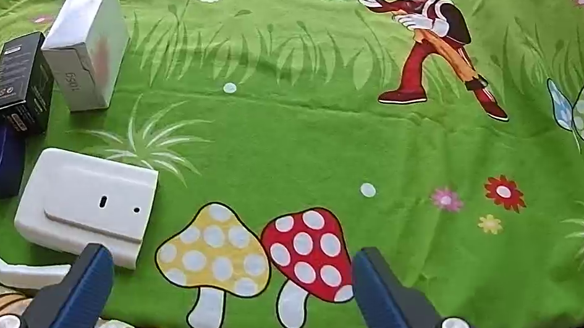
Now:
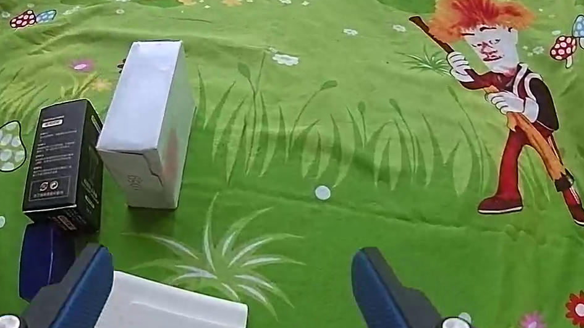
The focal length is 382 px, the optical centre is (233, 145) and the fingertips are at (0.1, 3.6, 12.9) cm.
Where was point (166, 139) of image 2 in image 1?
[96, 42]
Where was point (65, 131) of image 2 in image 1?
[21, 54]
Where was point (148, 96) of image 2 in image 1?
[82, 13]
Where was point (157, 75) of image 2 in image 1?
[91, 0]
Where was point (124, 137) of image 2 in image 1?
[61, 39]
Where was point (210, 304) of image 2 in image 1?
[126, 169]
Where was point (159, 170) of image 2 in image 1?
[89, 64]
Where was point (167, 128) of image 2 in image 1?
[97, 33]
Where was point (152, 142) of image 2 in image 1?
[81, 38]
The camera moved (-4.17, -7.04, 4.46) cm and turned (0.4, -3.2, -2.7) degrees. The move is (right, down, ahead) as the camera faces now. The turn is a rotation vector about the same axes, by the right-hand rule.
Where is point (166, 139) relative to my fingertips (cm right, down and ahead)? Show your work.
In image 1: (96, 42)
Lens distortion: too large to triangulate
Depth ≈ 20.7 cm
Right of the camera = (x − centre x) × depth ÷ focal length = (166 − 233) × 20.7 ÷ 382 = -3.6 cm
Down from the camera = (y − centre y) × depth ÷ focal length = (139 − 145) × 20.7 ÷ 382 = -0.3 cm
Offset = (right, down, depth) − fingertips = (-3.6, -0.3, 20.7) − (0.1, 3.6, 12.9) = (-3.7, -3.9, 7.8) cm
Would the fingertips close on that exact spot? no
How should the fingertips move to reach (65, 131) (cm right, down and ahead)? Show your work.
In image 1: (21, 54)
Lens distortion: too large to triangulate
Depth ≈ 23.3 cm
Right of the camera ≈ -11.1 cm
Down from the camera ≈ -1.0 cm
Offset = (right, down, depth) − fingertips = (-11.1, -1.0, 23.3) − (0.1, 3.6, 12.9) = (-11.2, -4.6, 10.4) cm
Would the fingertips close on that exact spot? no
